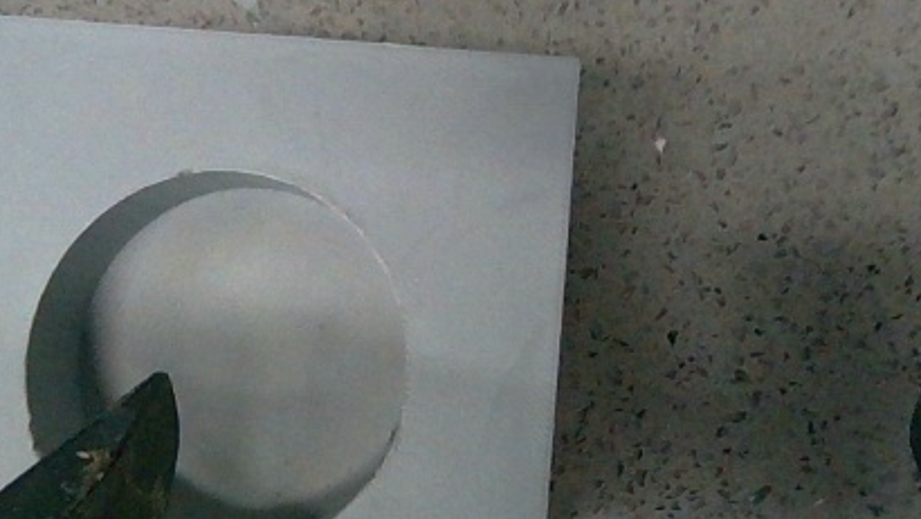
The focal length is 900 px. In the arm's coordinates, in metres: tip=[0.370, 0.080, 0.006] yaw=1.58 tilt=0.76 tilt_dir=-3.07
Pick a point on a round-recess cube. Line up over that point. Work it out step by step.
Round-recess cube: at (454, 212)
Spot straight below the gripper: (523, 399)
Error right in the image ≈ -0.009 m
Error up in the image ≈ 0.023 m
Image right, in the arm's axes = (cos(yaw), sin(yaw)) = (cos(1.58), sin(1.58)) = (-0.009, 1.000)
Image up, in the arm's axes = (-sin(yaw), cos(yaw)) = (-1.000, -0.009)
Move = error right × image right + error up × image up = -0.009 × (-0.009, 1.000) + 0.023 × (-1.000, -0.009) = (-0.023, -0.009) m
Target = tip + move = (0.370, 0.080) + (-0.023, -0.009) = (0.347, 0.071) m
Length of the move = √((-0.023)² + (-0.009)²) = 0.025 m
Lined up to begin with (within 0.02 m)? 0.025 ≥ 0.02, so no
